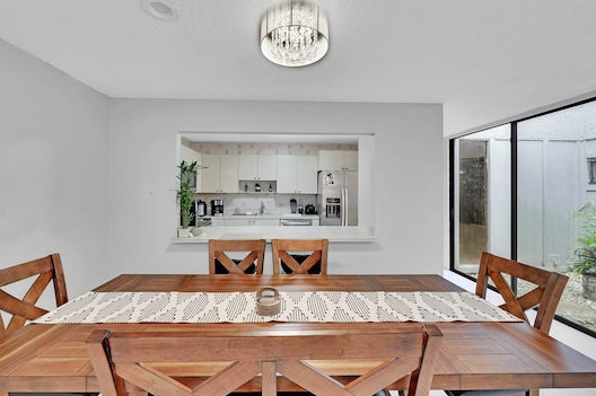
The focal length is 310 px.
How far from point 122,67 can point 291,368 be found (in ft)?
8.10

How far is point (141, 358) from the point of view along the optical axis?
73 cm

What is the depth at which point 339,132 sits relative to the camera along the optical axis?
3.25m

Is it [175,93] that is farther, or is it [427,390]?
[175,93]

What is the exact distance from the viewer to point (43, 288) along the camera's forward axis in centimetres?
156

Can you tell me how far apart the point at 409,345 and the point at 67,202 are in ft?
9.21

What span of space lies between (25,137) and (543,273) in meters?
3.21

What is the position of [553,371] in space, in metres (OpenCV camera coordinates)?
(0.80, 0.54, 1.02)

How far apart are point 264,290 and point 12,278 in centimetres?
118

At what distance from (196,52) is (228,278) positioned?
152cm

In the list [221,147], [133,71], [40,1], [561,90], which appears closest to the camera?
[40,1]

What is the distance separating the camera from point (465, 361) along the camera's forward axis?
1063mm

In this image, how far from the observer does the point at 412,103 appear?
3285mm

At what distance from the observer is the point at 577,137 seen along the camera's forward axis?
3.18 metres

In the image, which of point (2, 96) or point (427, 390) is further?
point (2, 96)

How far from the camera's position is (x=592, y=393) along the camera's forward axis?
226 centimetres

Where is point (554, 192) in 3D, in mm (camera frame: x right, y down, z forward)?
(2766, -72, 3419)

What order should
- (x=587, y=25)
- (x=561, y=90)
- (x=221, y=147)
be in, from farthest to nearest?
1. (x=221, y=147)
2. (x=561, y=90)
3. (x=587, y=25)

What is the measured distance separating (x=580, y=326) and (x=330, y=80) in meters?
3.39

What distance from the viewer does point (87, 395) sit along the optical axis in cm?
128

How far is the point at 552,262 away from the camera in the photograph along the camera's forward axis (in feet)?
11.4

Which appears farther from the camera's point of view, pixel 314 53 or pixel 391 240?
pixel 391 240

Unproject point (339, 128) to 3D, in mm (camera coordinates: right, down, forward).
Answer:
(433, -751, 3250)
